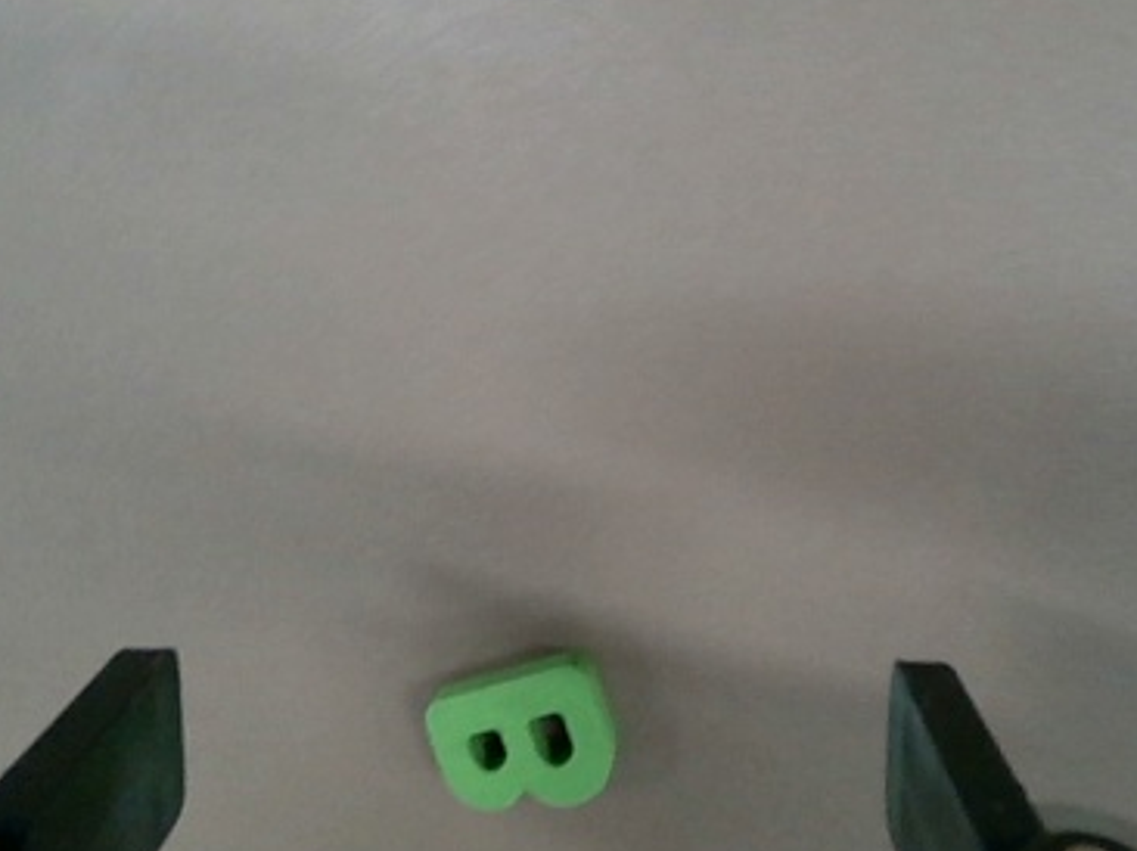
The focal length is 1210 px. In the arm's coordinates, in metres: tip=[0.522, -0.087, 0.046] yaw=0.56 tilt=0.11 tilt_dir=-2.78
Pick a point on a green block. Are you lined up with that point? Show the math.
Green block: pixel (517, 731)
Spot straight below the gripper: (587, 587)
Error right in the image ≈ -0.012 m
Error up in the image ≈ -0.025 m
Image right, in the arm's axes = (cos(yaw), sin(yaw)) = (cos(0.56), sin(0.56)) = (0.847, 0.531)
Image up, in the arm's axes = (-sin(yaw), cos(yaw)) = (-0.531, 0.847)
Move = error right × image right + error up × image up = -0.012 × (0.847, 0.531) + (-0.025) × (-0.531, 0.847) = (0.003, -0.028) m
Goal = tip + move = (0.522, -0.087) + (0.003, -0.028) = (0.525, -0.115) m
Length of the move = √(0.003² + (-0.028)²) = 0.028 m
Lined up (within 0.02 m)? 0.028 ≥ 0.02, so no
